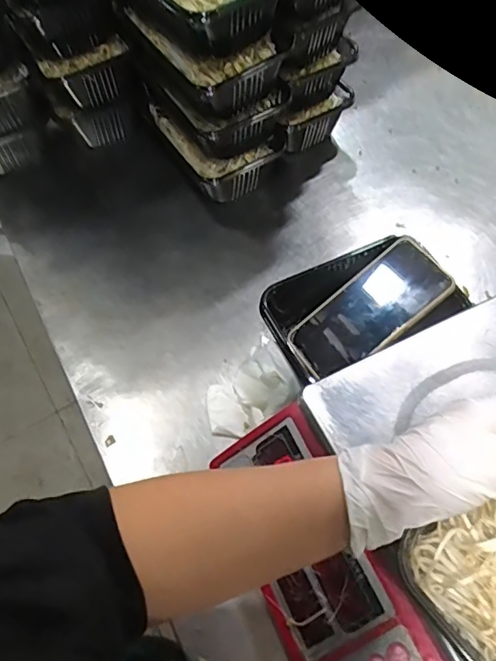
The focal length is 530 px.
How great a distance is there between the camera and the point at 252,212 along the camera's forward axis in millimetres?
650

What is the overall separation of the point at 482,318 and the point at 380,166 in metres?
0.324

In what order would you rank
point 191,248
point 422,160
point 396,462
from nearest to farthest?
point 396,462, point 191,248, point 422,160

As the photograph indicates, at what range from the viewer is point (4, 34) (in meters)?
0.571

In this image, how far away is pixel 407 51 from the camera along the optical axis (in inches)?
32.27

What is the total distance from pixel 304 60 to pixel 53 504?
1.695ft

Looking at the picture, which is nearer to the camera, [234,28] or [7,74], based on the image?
[234,28]

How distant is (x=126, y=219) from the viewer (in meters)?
0.657

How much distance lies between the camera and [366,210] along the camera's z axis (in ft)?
2.119

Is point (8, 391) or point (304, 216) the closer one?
point (304, 216)

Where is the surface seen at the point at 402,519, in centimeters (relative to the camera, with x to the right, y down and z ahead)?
(7.9, 9.7, 27.2)

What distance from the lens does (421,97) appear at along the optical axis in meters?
0.754

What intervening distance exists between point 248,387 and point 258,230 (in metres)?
0.209

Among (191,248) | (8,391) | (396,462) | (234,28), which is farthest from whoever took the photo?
(8,391)

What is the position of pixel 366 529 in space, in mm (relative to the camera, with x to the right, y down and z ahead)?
(61, 102, 273)

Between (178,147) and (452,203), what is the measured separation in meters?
0.345

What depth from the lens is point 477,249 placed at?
60.4cm

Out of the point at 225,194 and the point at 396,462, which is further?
the point at 225,194

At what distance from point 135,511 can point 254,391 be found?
234 mm

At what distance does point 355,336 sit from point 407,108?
1.347 feet

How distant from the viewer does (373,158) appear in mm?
690

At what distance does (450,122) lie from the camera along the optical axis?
725 millimetres

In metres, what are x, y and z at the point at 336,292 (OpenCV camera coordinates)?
(0.090, -0.039, 0.534)
